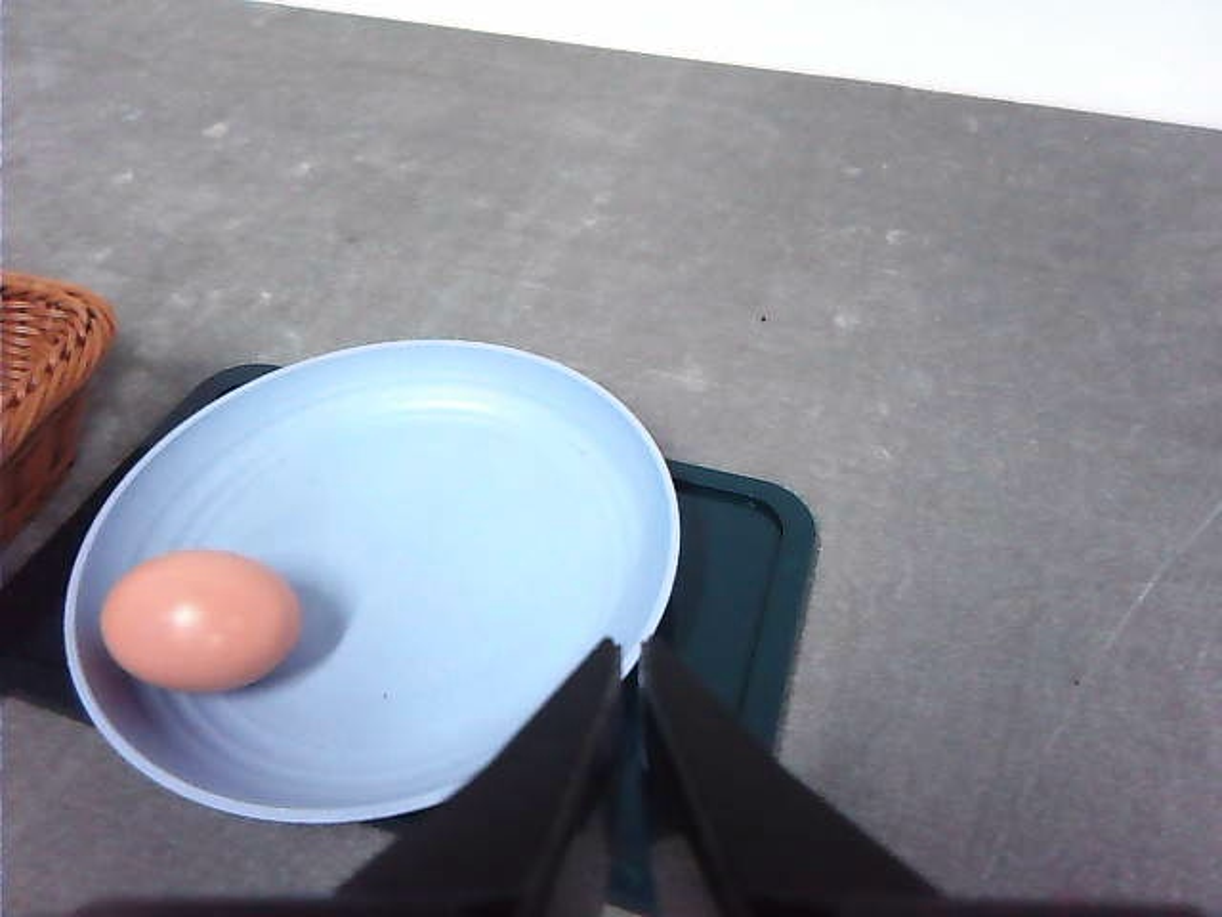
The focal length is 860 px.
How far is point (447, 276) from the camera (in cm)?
44.8
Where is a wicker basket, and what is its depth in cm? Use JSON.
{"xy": [58, 325], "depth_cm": 33.1}
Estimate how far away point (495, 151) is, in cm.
53.9
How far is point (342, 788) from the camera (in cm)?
25.1
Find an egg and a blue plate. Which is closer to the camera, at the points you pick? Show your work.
Egg: at (193, 619), depth ≈ 25.0 cm
Blue plate: at (464, 511), depth ≈ 32.5 cm
Compare the depths: 25.0 < 32.5
Closer: egg
